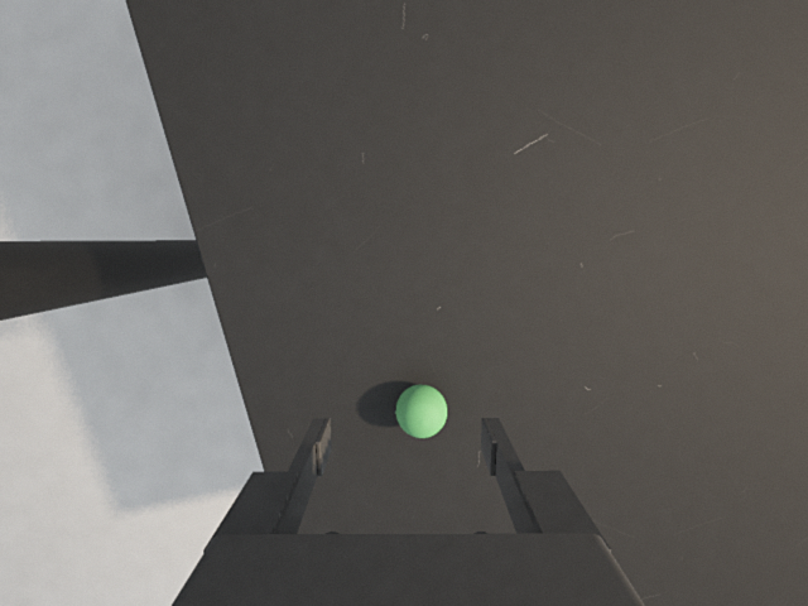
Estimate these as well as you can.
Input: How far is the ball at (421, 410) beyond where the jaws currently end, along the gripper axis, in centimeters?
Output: Around 11.4 cm forward.
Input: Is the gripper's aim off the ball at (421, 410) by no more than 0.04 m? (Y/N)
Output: N.
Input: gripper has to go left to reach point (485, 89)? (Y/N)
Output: N.
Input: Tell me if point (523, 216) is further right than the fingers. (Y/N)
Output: Y.
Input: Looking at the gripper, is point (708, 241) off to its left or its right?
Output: I'd say right.
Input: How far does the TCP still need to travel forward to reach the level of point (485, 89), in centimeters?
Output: 16.1 cm or so.
